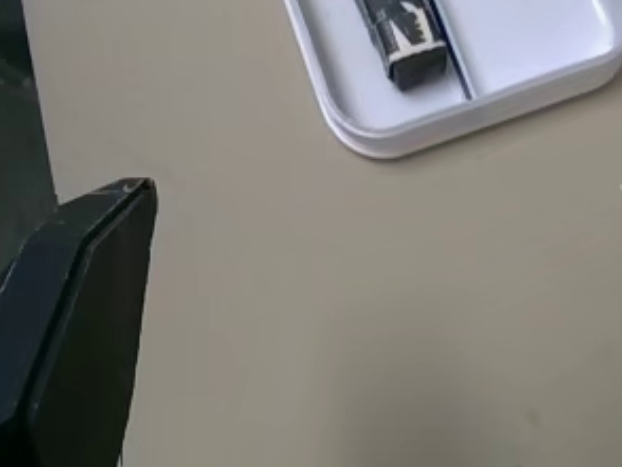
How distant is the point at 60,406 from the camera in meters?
0.09

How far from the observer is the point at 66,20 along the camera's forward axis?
25.2 cm

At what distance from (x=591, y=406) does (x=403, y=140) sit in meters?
0.08

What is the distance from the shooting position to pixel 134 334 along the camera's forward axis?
0.11m

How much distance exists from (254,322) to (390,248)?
41 millimetres

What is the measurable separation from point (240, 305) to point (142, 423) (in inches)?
1.55

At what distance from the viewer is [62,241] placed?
0.10 metres

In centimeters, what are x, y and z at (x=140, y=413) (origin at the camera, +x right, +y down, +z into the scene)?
(-4.5, 4.7, 22.4)

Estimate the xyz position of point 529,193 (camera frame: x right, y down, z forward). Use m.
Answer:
(0.058, -0.011, 0.219)

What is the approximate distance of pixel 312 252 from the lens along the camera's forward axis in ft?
0.74

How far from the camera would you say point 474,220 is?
0.723ft

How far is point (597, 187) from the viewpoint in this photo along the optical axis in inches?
8.53

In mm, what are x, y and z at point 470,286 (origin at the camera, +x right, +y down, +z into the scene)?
(41, 14, 217)

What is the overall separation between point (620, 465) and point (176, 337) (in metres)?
0.12

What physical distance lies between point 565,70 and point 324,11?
0.231 feet

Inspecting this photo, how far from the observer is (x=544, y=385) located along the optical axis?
0.686 ft

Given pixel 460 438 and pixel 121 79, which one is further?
pixel 121 79

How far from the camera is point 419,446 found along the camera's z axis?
0.21 metres

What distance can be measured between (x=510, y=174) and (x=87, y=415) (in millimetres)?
153
